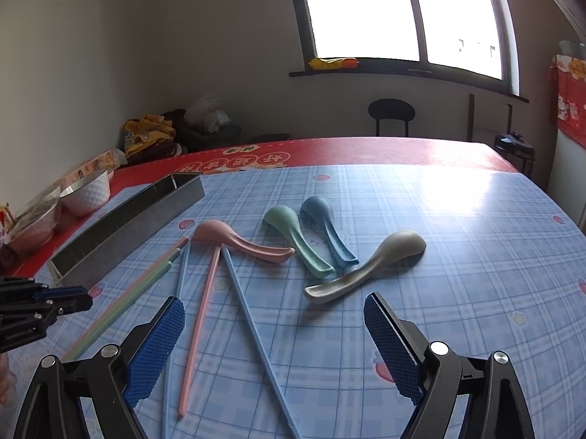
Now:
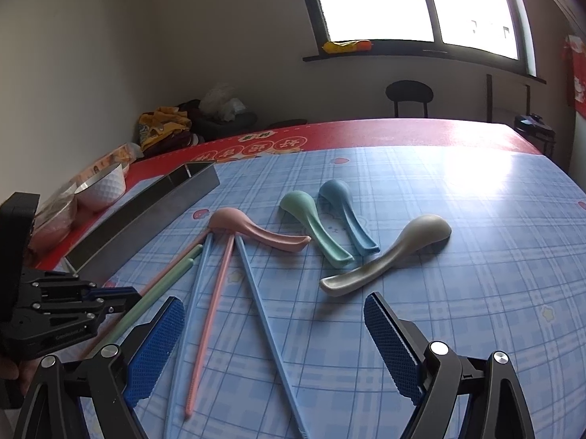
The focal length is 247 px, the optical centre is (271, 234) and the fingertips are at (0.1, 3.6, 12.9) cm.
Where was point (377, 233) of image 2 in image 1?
[355, 246]
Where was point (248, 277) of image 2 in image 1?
[234, 285]
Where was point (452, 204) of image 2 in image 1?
[428, 220]
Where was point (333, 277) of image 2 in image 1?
[315, 286]
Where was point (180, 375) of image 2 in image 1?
[172, 377]
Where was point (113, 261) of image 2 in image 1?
[101, 267]
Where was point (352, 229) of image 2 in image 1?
[332, 242]
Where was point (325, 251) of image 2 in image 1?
[307, 262]
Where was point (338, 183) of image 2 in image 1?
[320, 199]
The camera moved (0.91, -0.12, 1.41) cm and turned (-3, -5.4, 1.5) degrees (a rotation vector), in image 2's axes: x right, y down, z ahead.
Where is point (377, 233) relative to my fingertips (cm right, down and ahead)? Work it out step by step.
Same point in image 1: (355, 246)
Lens distortion: small
Without the rotation = (355, 246) rotated by (3, 5.4, -1.5) degrees = (382, 231)
Parallax in x = 382 - 377 = 5 px, too small to triangulate
Depth ≈ 21.9 cm
Right of the camera ≈ 10.0 cm
Down from the camera ≈ -0.2 cm
From the fingertips = (right, down, depth) - fingertips = (10.0, -0.2, 21.9) - (0.1, 3.6, 12.9) = (9.9, -3.8, 9.0) cm
Would closing now pinch that exact spot? no
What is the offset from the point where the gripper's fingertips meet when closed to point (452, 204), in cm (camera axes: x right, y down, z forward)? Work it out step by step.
Same point in image 1: (428, 220)
Lens distortion: too large to triangulate
Depth ≈ 22.0 cm
Right of the camera ≈ 20.3 cm
Down from the camera ≈ -3.4 cm
From the fingertips = (right, down, depth) - fingertips = (20.3, -3.4, 22.0) - (0.1, 3.6, 12.9) = (20.2, -7.0, 9.1) cm
Would closing now pinch that exact spot? no
